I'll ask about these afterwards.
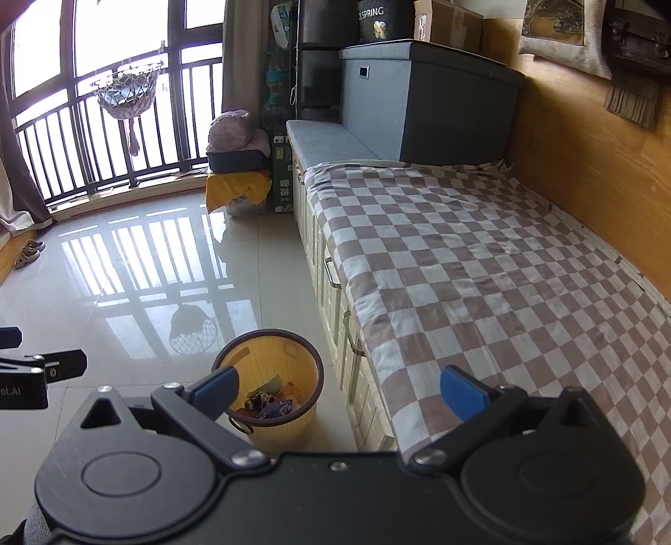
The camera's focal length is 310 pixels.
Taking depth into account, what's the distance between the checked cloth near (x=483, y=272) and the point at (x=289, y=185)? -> 132.1 centimeters
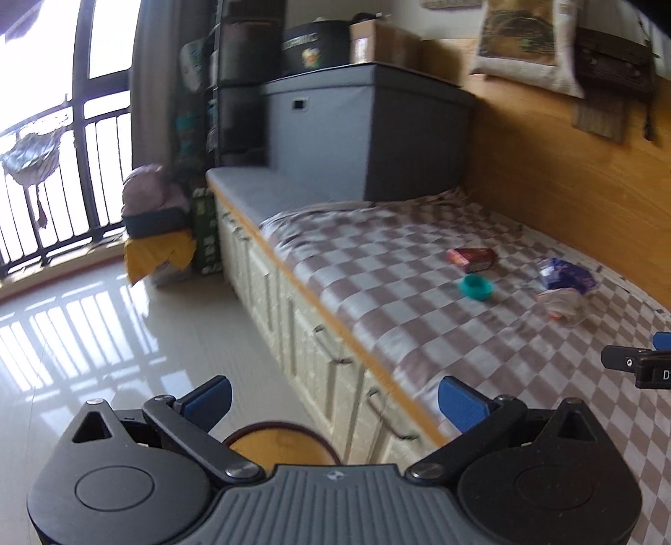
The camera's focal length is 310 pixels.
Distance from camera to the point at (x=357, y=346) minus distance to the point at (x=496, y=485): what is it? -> 35.6 centimeters
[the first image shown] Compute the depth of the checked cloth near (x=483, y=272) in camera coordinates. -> 44.8 centimeters
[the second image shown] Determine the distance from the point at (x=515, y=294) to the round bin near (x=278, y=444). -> 52.7 centimeters
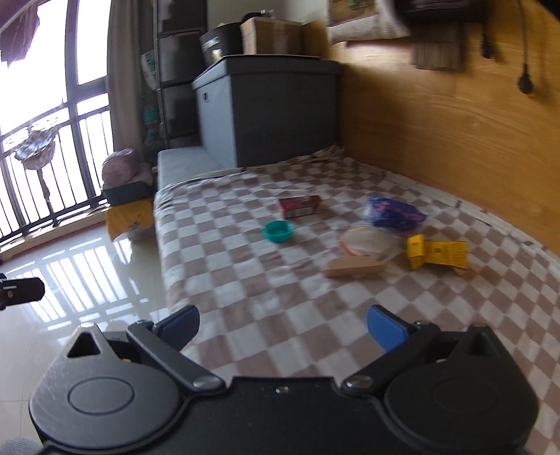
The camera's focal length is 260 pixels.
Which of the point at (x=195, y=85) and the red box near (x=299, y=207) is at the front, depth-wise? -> the red box near (x=299, y=207)
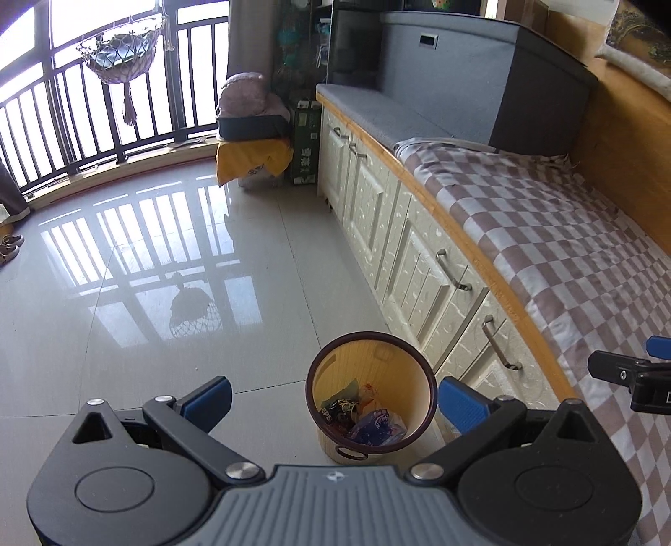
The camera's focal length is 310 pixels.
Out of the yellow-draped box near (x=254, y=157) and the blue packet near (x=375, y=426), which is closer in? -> the blue packet
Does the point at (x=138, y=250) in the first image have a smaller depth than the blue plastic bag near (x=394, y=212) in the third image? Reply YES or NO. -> NO
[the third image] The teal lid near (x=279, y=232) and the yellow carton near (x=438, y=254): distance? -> 26.5 centimeters
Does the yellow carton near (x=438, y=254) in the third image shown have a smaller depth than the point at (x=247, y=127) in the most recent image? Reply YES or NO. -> YES
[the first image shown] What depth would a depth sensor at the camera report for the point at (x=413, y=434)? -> 26.5 centimeters
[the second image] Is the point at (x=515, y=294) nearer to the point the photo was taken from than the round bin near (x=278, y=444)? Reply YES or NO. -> YES
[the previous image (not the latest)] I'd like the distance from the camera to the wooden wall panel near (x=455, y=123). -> 43.5 centimeters
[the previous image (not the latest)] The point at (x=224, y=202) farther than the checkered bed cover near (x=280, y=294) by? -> 24.1 centimeters
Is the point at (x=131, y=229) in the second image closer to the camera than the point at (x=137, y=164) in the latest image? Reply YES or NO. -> YES
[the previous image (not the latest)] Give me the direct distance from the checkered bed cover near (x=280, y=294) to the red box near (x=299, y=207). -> 21.9 centimeters
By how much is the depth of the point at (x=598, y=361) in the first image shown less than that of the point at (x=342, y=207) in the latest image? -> 79.2 centimeters
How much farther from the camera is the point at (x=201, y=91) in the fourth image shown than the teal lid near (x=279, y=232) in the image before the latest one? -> 93.9 centimeters
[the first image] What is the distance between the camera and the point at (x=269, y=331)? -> 70.8 centimeters
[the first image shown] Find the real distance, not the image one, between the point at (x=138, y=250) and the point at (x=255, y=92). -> 111.1 centimeters
